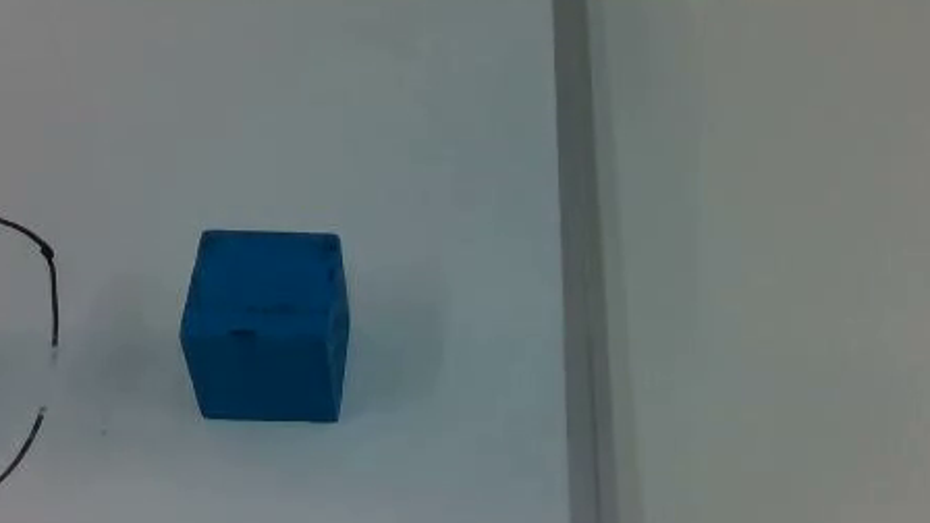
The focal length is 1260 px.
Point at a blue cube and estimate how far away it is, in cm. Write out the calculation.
Pixel: (264, 326)
Edges: (262, 420), (268, 233)
Apparent size = sqrt((268 - 262)**2 + (420 - 233)**2) = 187 px
Physical size ~ 6.7 cm
Depth = focal length * physical size / apparent size = 1260 * 6.7 / 187 = 45.1 cm
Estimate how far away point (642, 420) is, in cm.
46.3
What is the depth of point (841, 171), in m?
0.546
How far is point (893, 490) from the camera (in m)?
0.443
